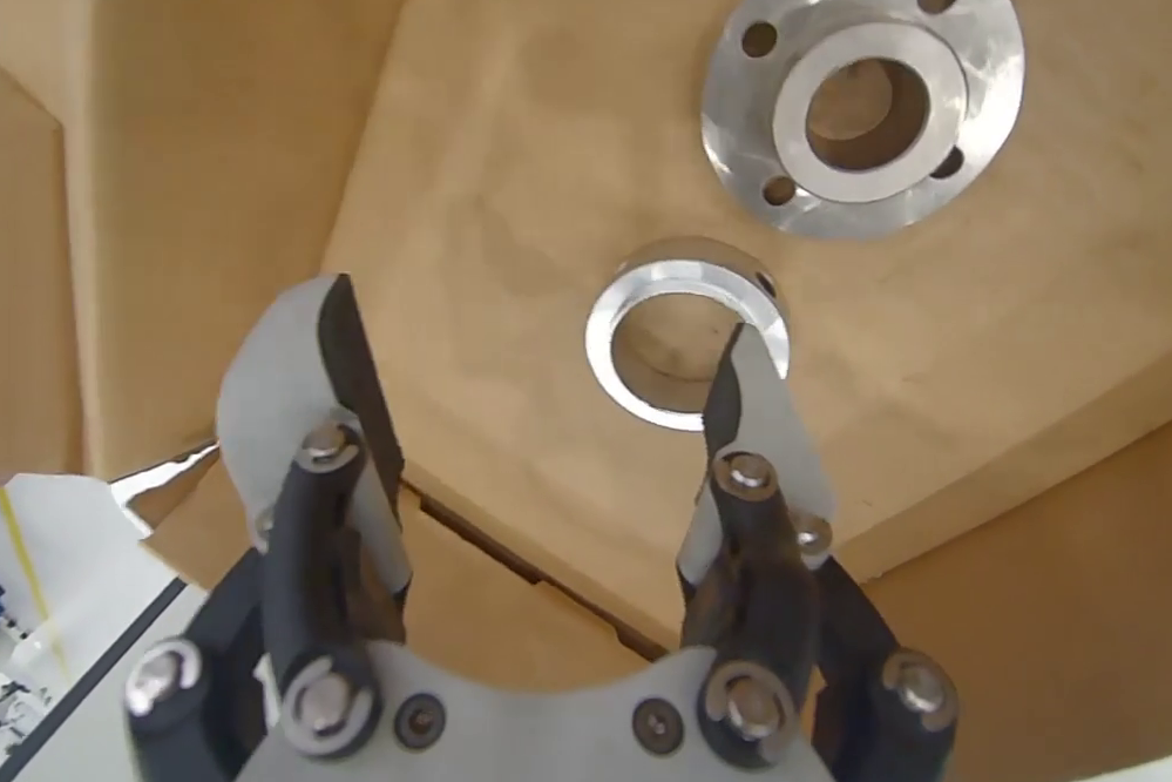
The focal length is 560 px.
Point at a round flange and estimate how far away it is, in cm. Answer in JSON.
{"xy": [914, 1], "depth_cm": 9.2}
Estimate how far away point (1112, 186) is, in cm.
10.0
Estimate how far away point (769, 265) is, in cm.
13.3
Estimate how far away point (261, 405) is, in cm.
9.6
